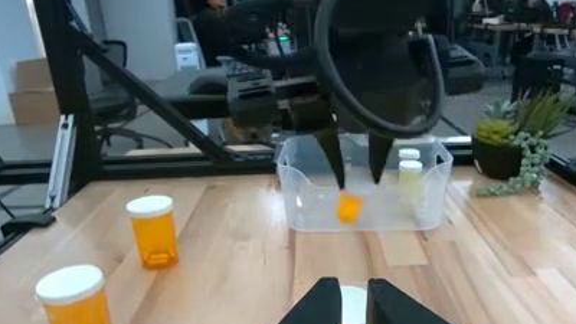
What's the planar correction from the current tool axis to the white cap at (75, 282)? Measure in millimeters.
Left by 179 millimeters, down by 104 millimeters
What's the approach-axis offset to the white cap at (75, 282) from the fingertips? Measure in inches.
Around 8 inches
